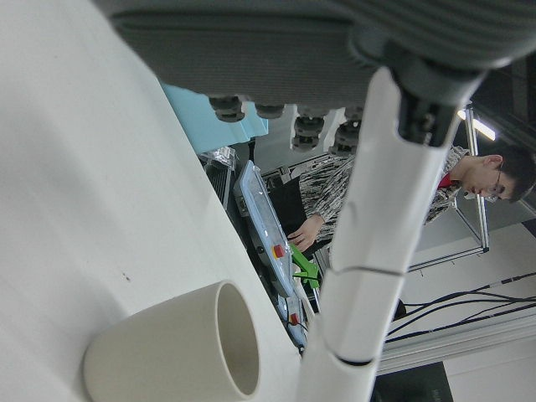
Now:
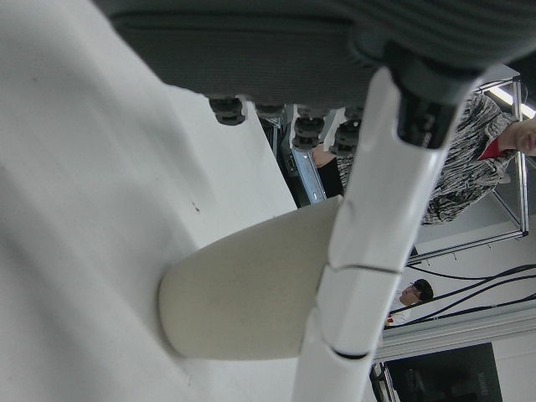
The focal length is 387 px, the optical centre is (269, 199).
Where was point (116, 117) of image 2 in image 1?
[52, 218]
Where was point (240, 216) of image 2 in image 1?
[176, 273]
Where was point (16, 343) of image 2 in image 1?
out of view
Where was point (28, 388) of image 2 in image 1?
out of view
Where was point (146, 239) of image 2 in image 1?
[74, 317]
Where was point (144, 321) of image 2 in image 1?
[69, 385]
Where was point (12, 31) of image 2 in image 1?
out of view
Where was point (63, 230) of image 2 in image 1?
out of view
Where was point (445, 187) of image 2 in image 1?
hidden
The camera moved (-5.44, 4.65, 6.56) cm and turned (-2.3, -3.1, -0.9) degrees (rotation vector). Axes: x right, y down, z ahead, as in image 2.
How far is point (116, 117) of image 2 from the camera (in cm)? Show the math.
Match in image 1: (52, 218)
Lens distortion: small
Without the rotation = (52, 218) rotated by (2.3, 3.1, 0.9) degrees = (79, 199)
Parallax in y = 199 - 117 = 82 px
Pixels from centre = 199 - 199 = 0 px
Depth = (focal length * move down - pixels from centre * move ahead) / parallax = (387 * 4.65 - 0 * 6.56) / 82 = (1799.55 - 0) / 82 = 1799.55 / 82 = 21.9 cm
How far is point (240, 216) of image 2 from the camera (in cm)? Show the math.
Match in image 1: (176, 273)
Lens distortion: small
Without the rotation = (176, 273) rotated by (2.3, 3.1, 0.9) degrees = (197, 255)
Parallax in x = 197 - 240 = -43 px
Pixels from centre = 197 - 269 = -72 px
Depth = (focal length * move right - pixels from centre * move ahead) / parallax = (387 * (-5.44) - (-72) * 6.56) / (-43) = (-2105.28 - (-472.32)) / (-43) = -1632.96 / (-43) = 38.0 cm
